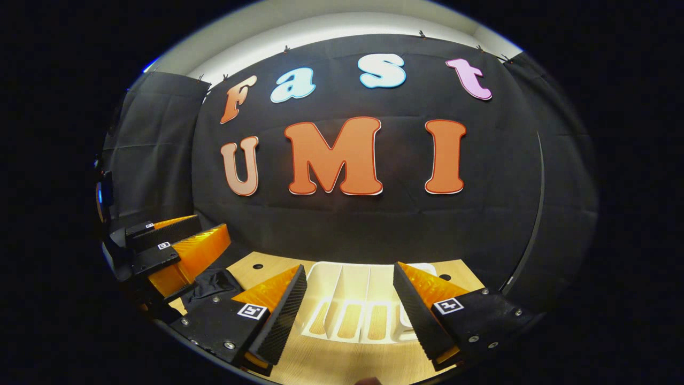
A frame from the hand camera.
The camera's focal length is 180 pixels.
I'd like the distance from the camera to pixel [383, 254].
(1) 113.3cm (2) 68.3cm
(2) 68.3cm
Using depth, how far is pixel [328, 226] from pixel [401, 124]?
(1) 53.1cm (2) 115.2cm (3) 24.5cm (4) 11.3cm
(1) 53.1cm
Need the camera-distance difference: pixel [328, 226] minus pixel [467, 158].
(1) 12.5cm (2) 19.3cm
(2) 19.3cm
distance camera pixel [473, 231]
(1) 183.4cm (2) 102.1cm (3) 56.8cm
(3) 56.8cm
